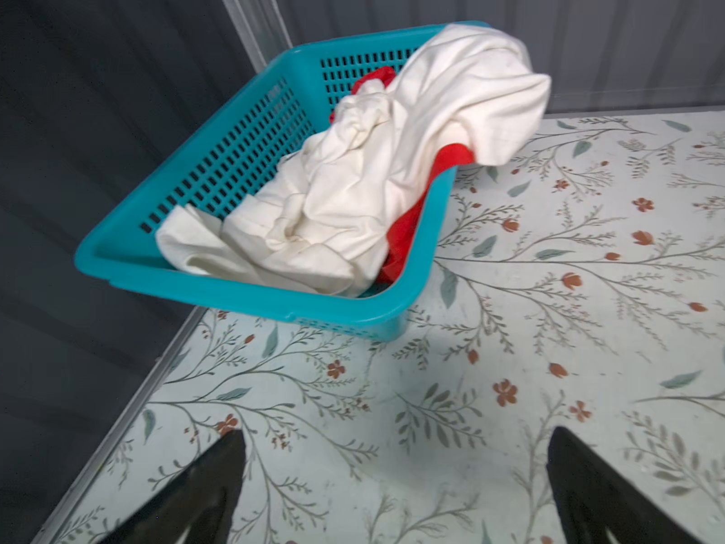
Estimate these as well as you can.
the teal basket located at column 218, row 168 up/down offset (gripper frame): up 4 cm
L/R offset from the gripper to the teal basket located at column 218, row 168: left 17 cm
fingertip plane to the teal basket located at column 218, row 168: 26 cm
